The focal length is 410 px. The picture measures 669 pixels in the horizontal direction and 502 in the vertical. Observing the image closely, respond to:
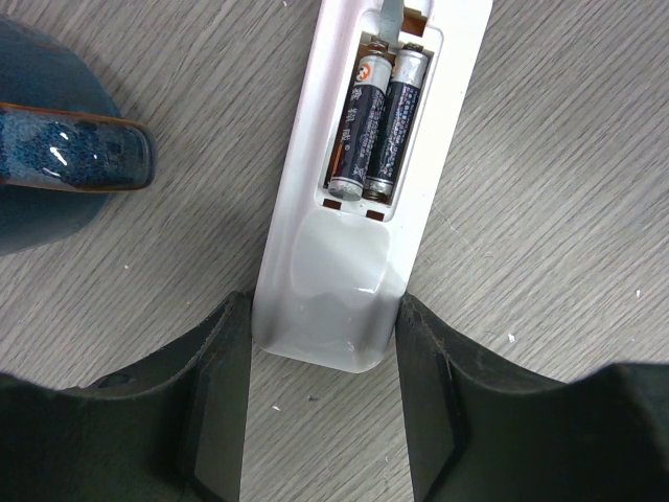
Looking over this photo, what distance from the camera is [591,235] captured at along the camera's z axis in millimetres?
147

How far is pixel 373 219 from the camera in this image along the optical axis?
13.0 centimetres

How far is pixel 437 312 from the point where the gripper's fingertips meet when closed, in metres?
0.04

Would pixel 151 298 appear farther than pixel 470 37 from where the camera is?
Yes

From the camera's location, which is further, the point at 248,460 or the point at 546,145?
the point at 248,460

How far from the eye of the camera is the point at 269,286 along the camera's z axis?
13.7 cm

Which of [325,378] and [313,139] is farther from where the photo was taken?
[325,378]

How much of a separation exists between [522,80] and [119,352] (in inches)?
6.88

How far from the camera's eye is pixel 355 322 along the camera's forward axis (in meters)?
0.14

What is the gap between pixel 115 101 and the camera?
13.7 cm

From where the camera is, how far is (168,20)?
5.21 inches

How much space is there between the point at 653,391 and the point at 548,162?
124 mm

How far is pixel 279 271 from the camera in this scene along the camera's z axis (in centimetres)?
13.5

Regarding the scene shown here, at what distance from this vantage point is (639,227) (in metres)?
0.15

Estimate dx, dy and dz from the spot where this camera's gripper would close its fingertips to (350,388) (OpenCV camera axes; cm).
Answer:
(0.9, 3.4, 0.9)

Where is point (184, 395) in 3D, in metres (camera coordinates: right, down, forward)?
(-0.027, 0.026, 0.074)

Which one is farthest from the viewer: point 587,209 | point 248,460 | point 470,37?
point 248,460

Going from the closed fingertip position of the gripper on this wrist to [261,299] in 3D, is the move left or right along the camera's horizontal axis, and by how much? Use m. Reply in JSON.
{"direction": "left", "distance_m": 0.021}

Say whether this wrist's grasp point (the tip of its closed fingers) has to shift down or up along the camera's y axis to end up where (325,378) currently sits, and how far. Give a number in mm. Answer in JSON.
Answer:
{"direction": "down", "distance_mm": 30}

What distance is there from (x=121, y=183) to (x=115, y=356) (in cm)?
10.0

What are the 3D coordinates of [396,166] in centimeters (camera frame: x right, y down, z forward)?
(1.9, -2.7, 12.7)

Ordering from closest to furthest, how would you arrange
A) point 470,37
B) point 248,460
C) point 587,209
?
1. point 470,37
2. point 587,209
3. point 248,460

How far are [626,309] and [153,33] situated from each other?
0.636 feet

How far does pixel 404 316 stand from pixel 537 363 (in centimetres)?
6.7

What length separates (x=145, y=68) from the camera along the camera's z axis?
135mm

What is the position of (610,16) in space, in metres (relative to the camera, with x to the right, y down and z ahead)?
(0.090, -0.077, 0.132)
